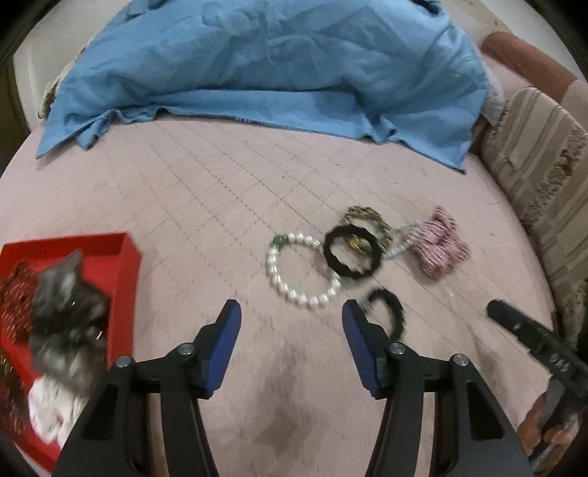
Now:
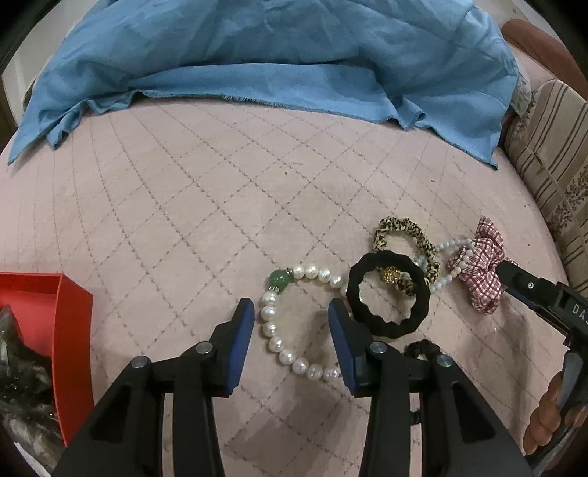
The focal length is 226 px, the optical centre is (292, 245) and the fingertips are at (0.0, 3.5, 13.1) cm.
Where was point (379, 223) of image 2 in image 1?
[347, 209]
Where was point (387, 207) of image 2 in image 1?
[355, 200]
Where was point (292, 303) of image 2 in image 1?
[287, 256]
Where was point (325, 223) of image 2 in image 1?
[309, 209]
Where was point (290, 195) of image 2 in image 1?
[285, 191]
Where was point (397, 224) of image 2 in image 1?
[360, 210]
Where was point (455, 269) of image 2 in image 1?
[406, 242]
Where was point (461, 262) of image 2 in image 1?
[410, 236]
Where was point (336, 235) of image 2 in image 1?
[317, 217]
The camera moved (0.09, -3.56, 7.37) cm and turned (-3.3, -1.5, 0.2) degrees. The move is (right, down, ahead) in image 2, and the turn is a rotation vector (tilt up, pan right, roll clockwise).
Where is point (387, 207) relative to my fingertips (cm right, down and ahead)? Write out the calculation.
In image 1: (355, 200)
Lens distortion: too large to triangulate
Depth ~ 17.6 cm
Right of the camera ~ 8.0 cm
Down from the camera ~ -3.2 cm
Offset = (right, down, depth) - fingertips = (8.0, -3.2, 17.6) - (0.0, 3.5, 13.1) = (8.0, -6.7, 4.5) cm
Is that point where the fingertips would close? no
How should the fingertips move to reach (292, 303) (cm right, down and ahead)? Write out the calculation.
In image 1: (287, 256)
Lens distortion: small
Without the rotation = (287, 256) rotated by (3.3, 1.5, -0.2) degrees = (293, 243)
Shift in y = 243 - 303 = -60 px
Pixels from centre = 243 - 245 = -2 px
Depth = (focal length * move down - pixels from centre * move ahead) / shift = (226 * (-3.56) - (-2) * 7.37) / (-60) = (-804.56 - (-14.74)) / (-60) = -789.82 / (-60) = 13.2 cm
Right of the camera = (x - centre x) * depth / focal length = (292 - 292) * 13.2 / 226 = 0.0 cm
Down from the camera = (y - centre y) * depth / focal length = (303 - 245) * 13.2 / 226 = 3.4 cm
Offset = (right, down, depth) - fingertips = (0.0, 3.4, 13.2) - (0.0, 3.5, 13.1) = (0.0, -0.1, 0.1) cm
Is that point where the fingertips would close? yes
